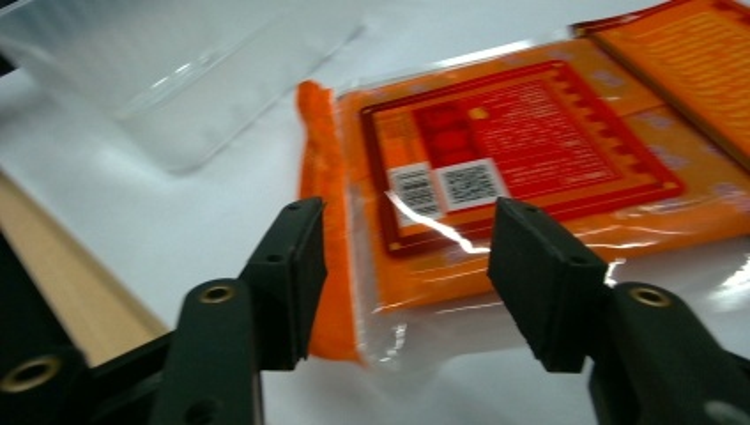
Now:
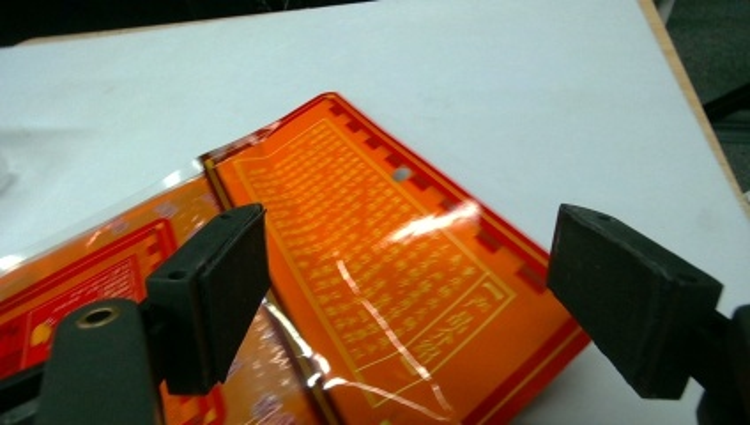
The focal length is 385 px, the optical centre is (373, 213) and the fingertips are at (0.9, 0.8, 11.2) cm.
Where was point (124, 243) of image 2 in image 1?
[526, 71]
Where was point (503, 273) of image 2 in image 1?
out of view
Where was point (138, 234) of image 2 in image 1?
[538, 67]
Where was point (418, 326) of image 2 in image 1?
out of view
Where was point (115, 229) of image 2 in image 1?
[510, 62]
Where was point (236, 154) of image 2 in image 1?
[610, 29]
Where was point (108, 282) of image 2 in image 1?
[523, 93]
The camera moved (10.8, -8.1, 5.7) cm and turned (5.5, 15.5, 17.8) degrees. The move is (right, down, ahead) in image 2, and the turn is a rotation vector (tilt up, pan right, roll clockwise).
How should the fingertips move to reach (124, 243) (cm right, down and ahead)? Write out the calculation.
Same point in image 1: (526, 71)
Lens distortion: small
Without the rotation = (526, 71) rotated by (-5.5, -15.5, -17.8) degrees = (373, 96)
Parallax in x = 373 − 124 = 249 px
Pixels from centre = 373 − 373 = 0 px
Depth = (focal length × move right − pixels from centre × move ahead) / parallax = (385 × 10.8 − 0 × 5.7) / 249 = (4158 − 0) / 249 = 4158 / 249 = 16.7 cm
Right of the camera = (x − centre x) × depth / focal length = (124 − 373) × 16.7 / 385 = -10.8 cm
Down from the camera = (y − centre y) × depth / focal length = (243 − 213) × 16.7 / 385 = 1.3 cm
Offset = (right, down, depth) − fingertips = (-10.8, 1.3, 16.7) − (0.9, 0.8, 11.2) = (-11.7, 0.5, 5.5) cm
Between the fingers? no
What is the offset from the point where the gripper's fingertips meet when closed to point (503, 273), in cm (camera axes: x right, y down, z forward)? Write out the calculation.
Same point in image 1: out of view, so can't triangulate
Depth ≈ 12.9 cm
Right of the camera = (x − centre x) × depth / focal length = (503 − 373) × 12.9 / 385 = 4.4 cm
Down from the camera = (y − centre y) × depth / focal length = (273 − 213) × 12.9 / 385 = 2.0 cm
Offset = (right, down, depth) − fingertips = (4.4, 2.0, 12.9) − (0.9, 0.8, 11.2) = (3.5, 1.2, 1.7) cm
Between the fingers? maybe
